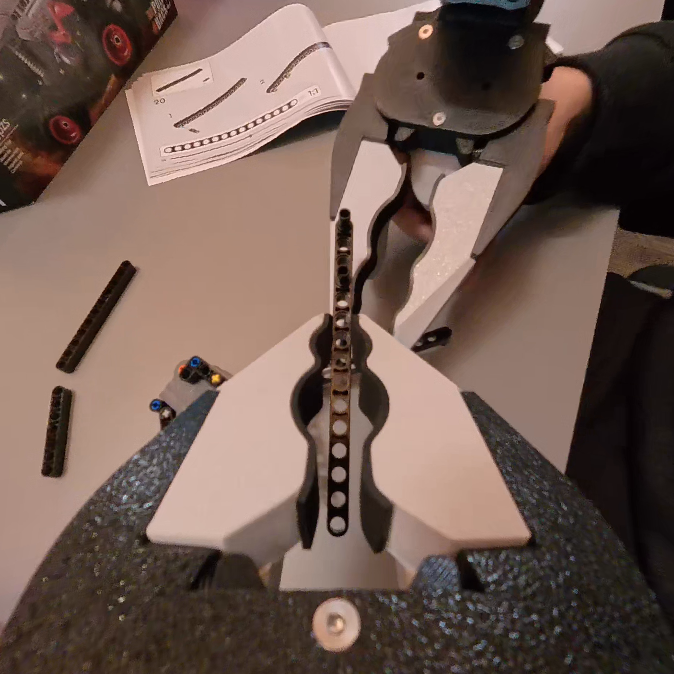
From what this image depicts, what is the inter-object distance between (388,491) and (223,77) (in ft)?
1.360

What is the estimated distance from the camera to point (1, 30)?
0.272 m

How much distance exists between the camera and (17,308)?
0.906 feet

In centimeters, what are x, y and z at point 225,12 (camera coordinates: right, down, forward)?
(-11.5, -33.2, 42.2)

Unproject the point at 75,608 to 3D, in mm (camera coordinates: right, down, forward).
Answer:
(-37, 39, 53)

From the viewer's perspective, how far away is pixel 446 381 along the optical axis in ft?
0.327

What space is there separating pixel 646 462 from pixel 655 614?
0.228m

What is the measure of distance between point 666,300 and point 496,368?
181mm

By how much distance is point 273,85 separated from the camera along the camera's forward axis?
34.6 cm

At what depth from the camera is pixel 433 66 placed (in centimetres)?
18.2

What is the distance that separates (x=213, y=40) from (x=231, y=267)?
0.894 feet

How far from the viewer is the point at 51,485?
0.222 meters

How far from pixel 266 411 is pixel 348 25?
443mm

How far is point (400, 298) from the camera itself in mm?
268

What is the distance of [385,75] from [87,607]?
0.217 meters

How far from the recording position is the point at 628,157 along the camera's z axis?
0.871 feet

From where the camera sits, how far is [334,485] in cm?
12.8

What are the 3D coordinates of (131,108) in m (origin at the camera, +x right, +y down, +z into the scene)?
(-0.184, -0.203, 0.362)
